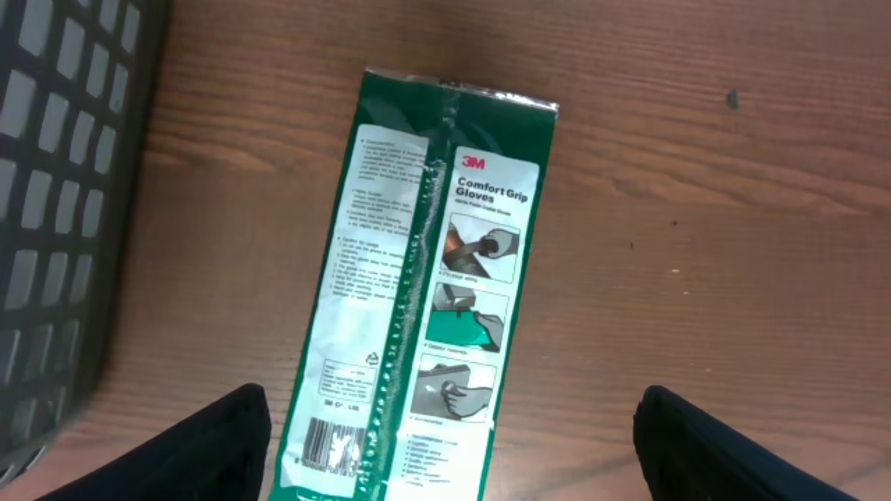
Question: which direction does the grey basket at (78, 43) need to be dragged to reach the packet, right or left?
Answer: Right.

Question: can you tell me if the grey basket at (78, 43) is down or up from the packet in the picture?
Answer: Up.

